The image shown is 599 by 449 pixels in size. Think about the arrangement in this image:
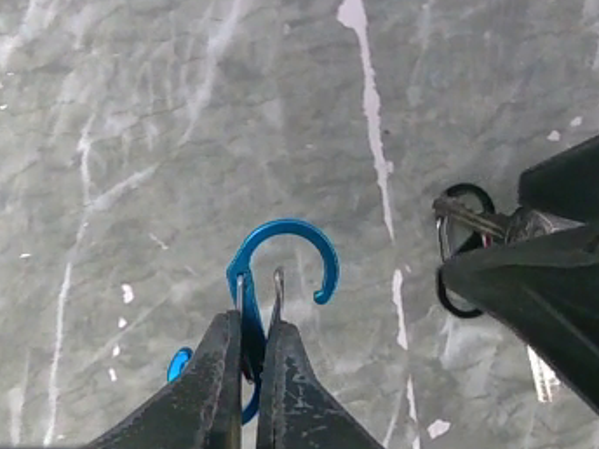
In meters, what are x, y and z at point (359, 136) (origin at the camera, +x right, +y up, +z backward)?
(0.023, 0.033, -0.260)

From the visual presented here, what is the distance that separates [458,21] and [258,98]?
0.270 feet

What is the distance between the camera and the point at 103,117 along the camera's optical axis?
0.252 metres

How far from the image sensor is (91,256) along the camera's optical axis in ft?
0.824

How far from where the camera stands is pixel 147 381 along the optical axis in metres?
0.252

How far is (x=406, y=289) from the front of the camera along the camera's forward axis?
26.1cm

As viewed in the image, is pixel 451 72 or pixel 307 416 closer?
pixel 307 416

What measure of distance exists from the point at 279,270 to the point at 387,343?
5.1 cm

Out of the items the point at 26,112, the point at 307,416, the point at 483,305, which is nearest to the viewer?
the point at 307,416

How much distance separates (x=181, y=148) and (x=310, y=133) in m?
0.048

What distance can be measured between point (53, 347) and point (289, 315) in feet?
0.291

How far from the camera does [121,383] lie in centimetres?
25.1

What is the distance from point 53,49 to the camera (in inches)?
9.88

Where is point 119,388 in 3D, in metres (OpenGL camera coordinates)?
(-0.067, -0.061, -0.251)

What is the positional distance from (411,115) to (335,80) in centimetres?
3.2

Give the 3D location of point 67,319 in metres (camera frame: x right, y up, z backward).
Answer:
(-0.086, -0.035, -0.250)

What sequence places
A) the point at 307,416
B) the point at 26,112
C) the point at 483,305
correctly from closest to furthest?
the point at 307,416 < the point at 483,305 < the point at 26,112

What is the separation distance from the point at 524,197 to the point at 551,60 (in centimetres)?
5.5

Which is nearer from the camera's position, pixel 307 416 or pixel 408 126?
pixel 307 416

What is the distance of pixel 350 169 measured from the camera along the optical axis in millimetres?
260

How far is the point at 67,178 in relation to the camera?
25.1 cm

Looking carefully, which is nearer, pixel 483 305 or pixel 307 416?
pixel 307 416

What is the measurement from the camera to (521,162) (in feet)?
0.872
